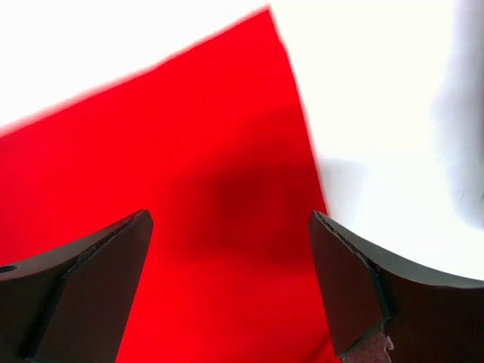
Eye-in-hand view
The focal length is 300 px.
Give me the side offset to the red cloth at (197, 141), measured from the fingertips. Left 27mm.
Report the distance the red cloth lies ahead of the fingertips along the gripper's heading. Approximately 80mm.
